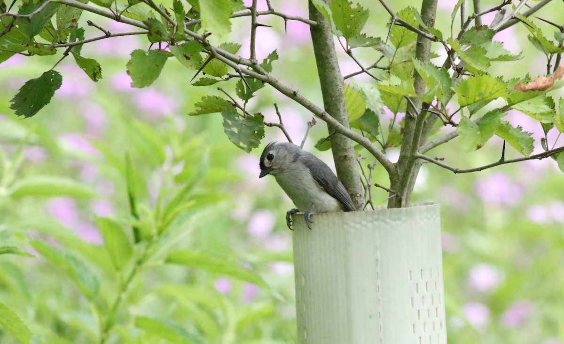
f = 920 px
the green leaf located at 215,266 length estimate: 8.8 cm.
the white plastic tree guard real width: 10.3 cm.
the white plastic tree guard depth (from camera): 64.0 cm.
point-to-point distance the white plastic tree guard located at 370,277–the green leaf located at 215,266: 19.2 cm.
